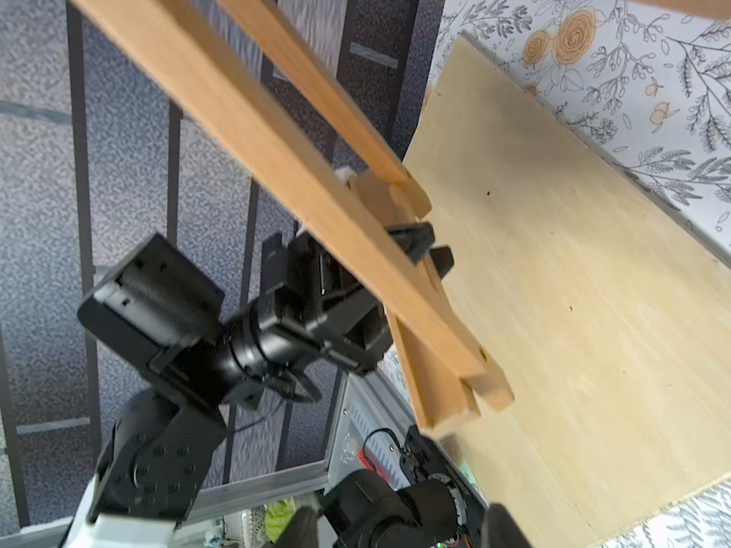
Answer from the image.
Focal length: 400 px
Operator: Suppose you drive the end effector forward by 89 mm. Would you still come up short of the pale plywood sheet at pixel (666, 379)?
Options: Yes | No
Robot: Yes
Operator: can u tell if the pale plywood sheet is left or right of gripper
Options: left | right
Robot: right
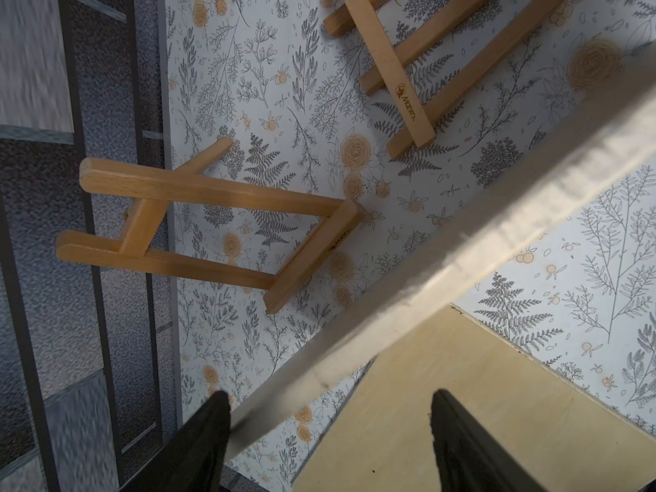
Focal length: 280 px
Operator: Suppose you drive the end effector forward by 200 mm. Would you still come up short of the easel at pixel (156, 187)?
Options: Yes | No
Robot: No
Operator: can u tell if the pale plywood board at pixel (574, 443) is left or right of gripper
Options: left | right
Robot: right
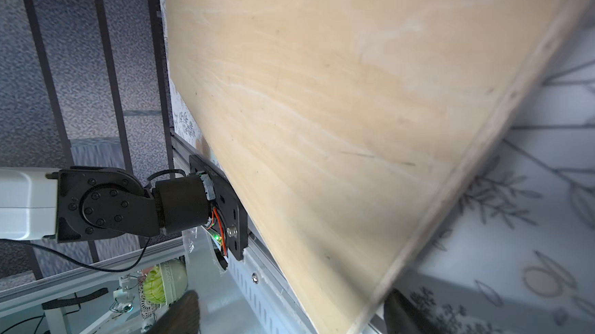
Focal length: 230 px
Operator: can u tell if the board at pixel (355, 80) is left or right of gripper
Options: left | right
Robot: right
